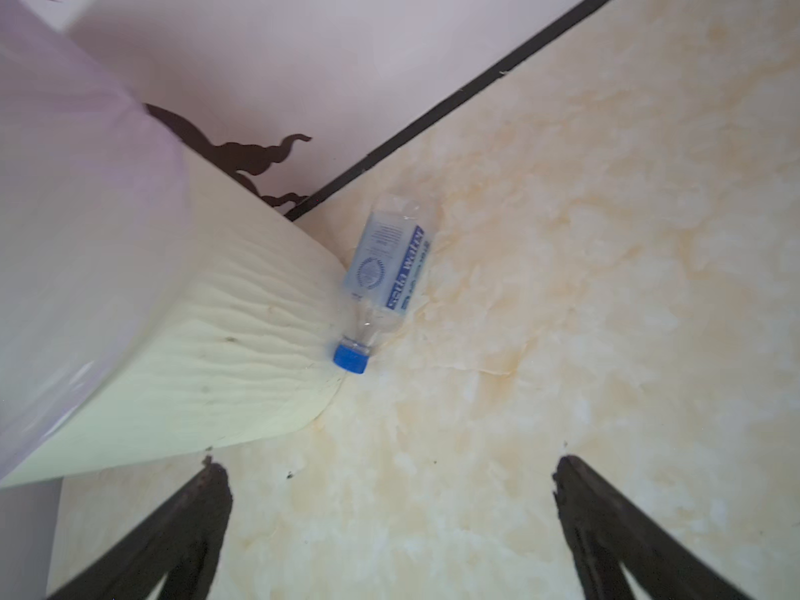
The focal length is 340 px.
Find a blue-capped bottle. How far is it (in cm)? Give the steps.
Location: (393, 248)
Endpoints: (348, 269), (414, 295)
Apparent size = √((414 - 348)² + (295 - 269)²) = 71 px
True size ≈ 6.7 cm
Depth = focal length × true size / apparent size = 340 × 6.7 / 71 = 32.1 cm
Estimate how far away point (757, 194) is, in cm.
23.1
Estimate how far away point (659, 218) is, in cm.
25.5
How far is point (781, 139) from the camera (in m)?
0.23
